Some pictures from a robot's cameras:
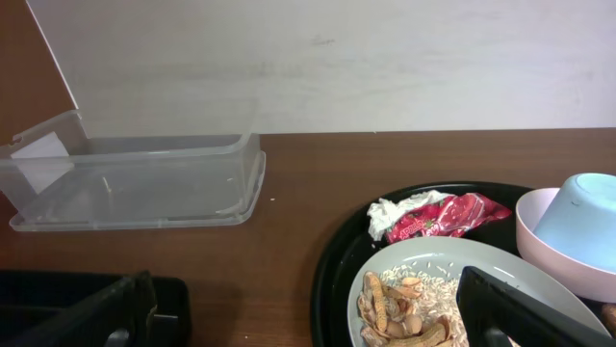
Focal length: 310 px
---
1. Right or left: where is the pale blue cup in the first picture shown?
right
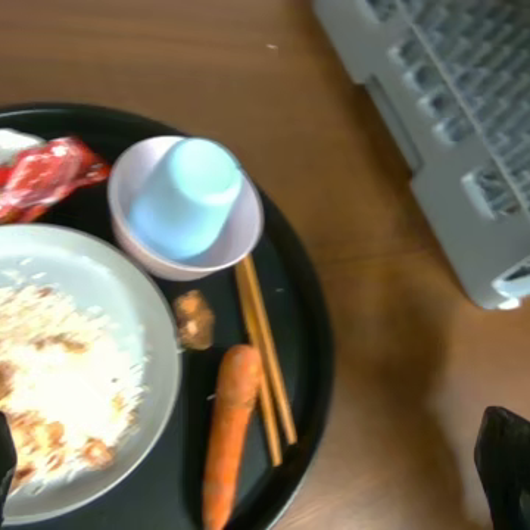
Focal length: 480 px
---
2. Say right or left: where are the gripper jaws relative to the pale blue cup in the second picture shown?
right
